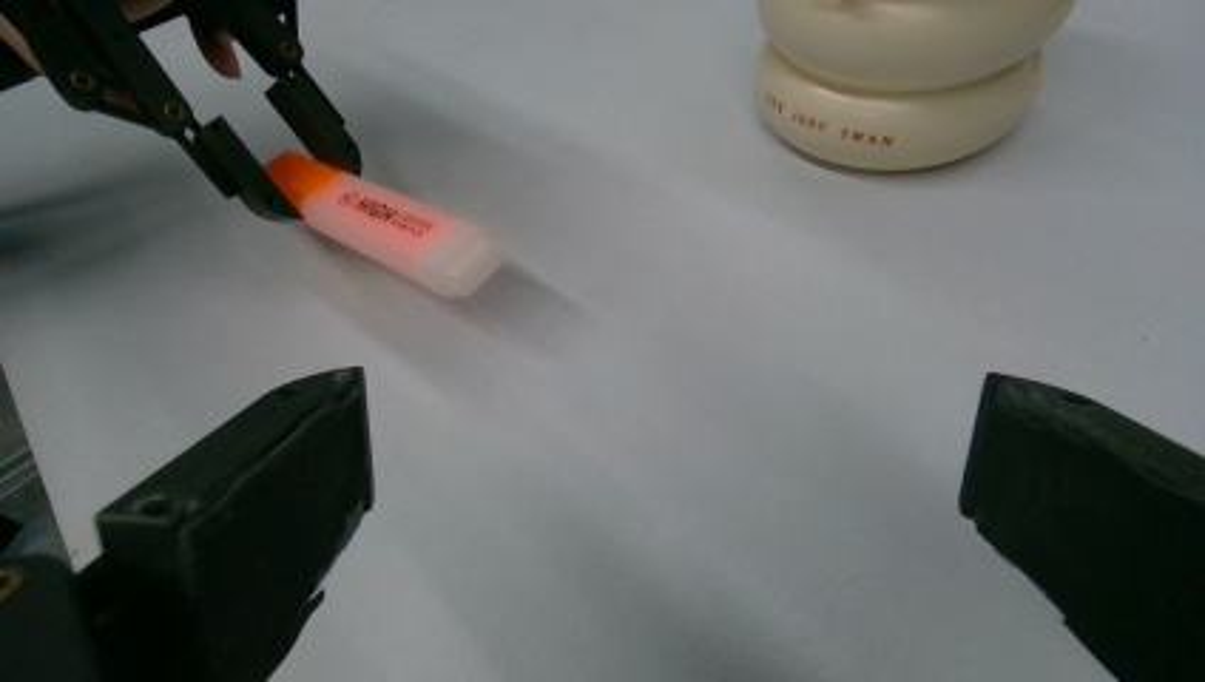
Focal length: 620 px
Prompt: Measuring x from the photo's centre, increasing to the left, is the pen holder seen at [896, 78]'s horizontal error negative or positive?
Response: Negative

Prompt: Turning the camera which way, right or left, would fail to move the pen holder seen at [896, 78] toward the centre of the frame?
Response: Left

